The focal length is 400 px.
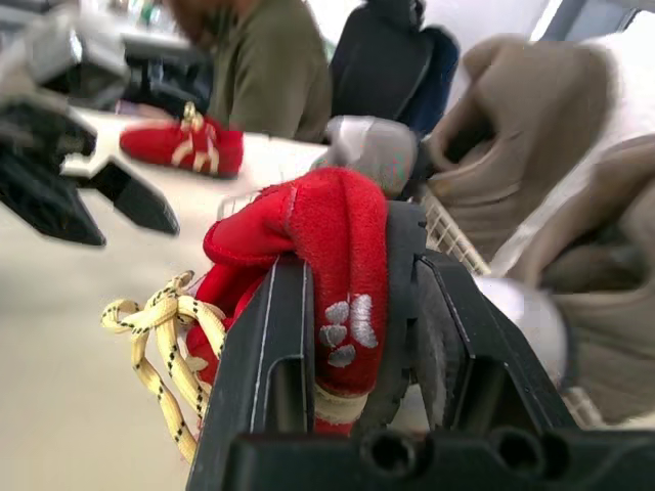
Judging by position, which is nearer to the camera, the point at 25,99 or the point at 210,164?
the point at 25,99

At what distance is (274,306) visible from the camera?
0.072 meters

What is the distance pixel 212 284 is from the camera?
0.353ft

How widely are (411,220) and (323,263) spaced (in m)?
0.027

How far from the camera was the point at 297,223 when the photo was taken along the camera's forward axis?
8.5cm

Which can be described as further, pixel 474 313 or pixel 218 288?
pixel 218 288

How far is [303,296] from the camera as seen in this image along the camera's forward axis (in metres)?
0.074

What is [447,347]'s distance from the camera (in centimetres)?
7.1

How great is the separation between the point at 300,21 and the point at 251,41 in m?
0.113

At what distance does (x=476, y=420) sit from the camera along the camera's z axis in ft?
0.221

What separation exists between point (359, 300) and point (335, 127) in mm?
237

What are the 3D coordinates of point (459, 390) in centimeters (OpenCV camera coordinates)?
(2.2, 2.4, 6.7)

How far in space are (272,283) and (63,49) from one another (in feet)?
0.716

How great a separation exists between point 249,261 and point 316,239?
0.020 m

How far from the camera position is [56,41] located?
21.2 cm

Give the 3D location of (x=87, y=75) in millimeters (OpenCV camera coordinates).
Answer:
(-134, -95, 221)

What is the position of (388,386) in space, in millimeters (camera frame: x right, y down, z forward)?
(14, 32, 92)

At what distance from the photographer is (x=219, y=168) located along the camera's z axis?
21.96 inches

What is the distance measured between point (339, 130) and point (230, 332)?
24.7 cm

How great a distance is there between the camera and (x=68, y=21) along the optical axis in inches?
8.39

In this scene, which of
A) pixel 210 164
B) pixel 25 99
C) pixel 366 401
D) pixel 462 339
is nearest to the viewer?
pixel 462 339

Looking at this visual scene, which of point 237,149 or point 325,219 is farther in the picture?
point 237,149

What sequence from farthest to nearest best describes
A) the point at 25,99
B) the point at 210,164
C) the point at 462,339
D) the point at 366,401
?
the point at 210,164 > the point at 25,99 > the point at 366,401 > the point at 462,339
